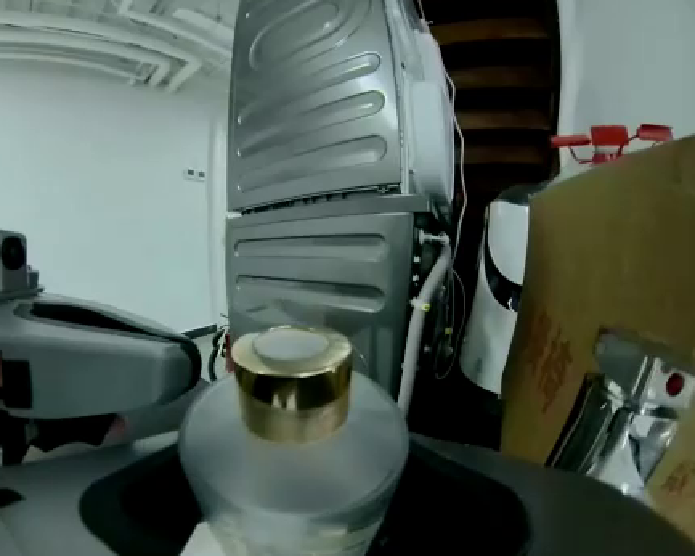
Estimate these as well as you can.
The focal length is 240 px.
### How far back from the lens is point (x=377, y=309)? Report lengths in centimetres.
The camera is 44.1 centimetres from point (x=377, y=309).

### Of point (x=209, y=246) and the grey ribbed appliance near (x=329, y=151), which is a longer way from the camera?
Looks like point (x=209, y=246).

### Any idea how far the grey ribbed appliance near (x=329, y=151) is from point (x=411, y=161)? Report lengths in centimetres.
Best guess: 15.5 centimetres.

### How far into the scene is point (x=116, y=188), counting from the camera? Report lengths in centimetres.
Estimated at 126.0 centimetres.

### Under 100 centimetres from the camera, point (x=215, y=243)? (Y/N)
N.

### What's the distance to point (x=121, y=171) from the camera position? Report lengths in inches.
50.2 inches or so.

